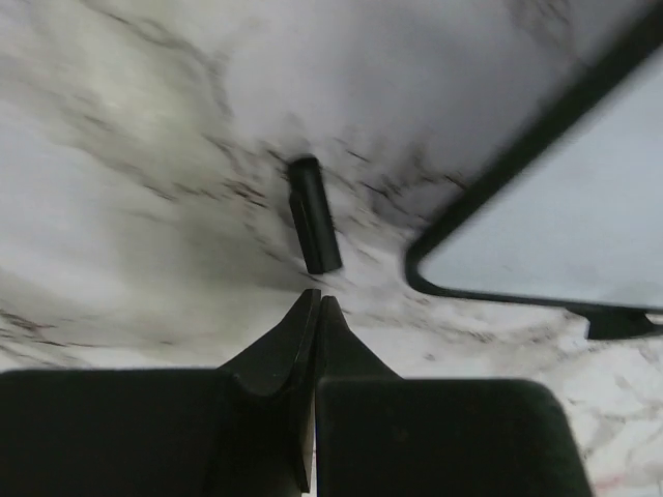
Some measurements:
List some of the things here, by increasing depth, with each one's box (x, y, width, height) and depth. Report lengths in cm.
1. small whiteboard: [408, 46, 255, 265], 9.7 cm
2. black marker cap: [287, 155, 56, 119], 13.2 cm

